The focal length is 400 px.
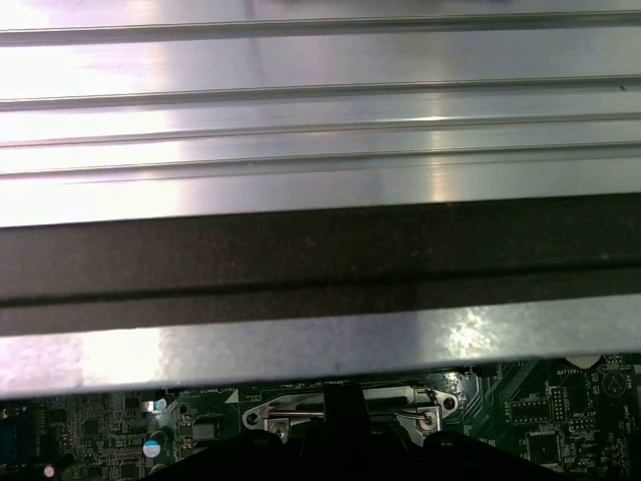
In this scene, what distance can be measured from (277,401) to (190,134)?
0.144 metres

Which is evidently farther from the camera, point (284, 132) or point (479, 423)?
point (284, 132)

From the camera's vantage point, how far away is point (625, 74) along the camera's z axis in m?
0.223

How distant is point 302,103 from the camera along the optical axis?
8.50 inches

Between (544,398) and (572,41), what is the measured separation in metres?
0.196

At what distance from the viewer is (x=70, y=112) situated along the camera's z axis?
8.32 inches

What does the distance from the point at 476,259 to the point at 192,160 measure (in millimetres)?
194

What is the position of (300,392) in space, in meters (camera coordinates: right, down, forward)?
(-0.009, 0.070, 0.187)

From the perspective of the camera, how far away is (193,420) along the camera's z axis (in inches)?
7.27

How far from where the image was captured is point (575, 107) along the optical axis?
221mm

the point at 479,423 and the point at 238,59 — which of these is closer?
the point at 479,423

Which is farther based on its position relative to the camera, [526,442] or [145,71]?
[145,71]

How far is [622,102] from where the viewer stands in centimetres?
22.1

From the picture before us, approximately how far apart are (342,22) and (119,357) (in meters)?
0.224

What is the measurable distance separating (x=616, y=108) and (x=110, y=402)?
0.307 meters

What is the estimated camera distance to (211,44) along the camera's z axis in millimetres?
215

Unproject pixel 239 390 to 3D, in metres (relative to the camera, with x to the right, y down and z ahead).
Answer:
(-0.038, 0.069, 0.187)

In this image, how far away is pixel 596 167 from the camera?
22.0cm

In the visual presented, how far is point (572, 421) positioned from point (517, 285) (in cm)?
19.8

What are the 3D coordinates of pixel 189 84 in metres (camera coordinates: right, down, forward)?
(-0.071, -0.087, 0.214)

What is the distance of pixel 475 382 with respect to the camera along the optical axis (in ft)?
0.629
